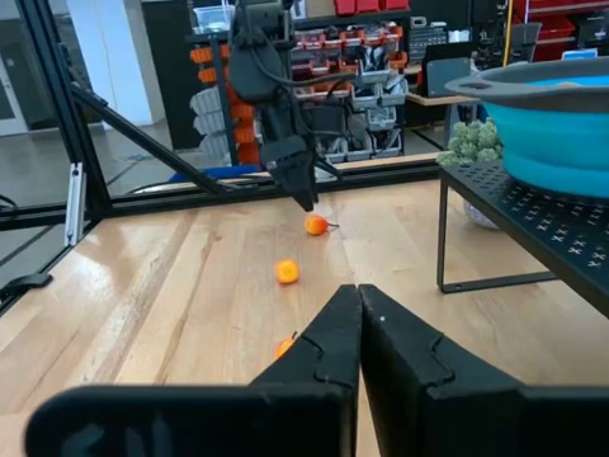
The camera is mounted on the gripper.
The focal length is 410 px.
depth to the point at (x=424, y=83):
231.2 centimeters
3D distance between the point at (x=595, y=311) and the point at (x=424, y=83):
216.9 centimeters
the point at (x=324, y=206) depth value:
71.5 centimeters
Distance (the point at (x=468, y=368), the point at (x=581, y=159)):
24.7 centimeters
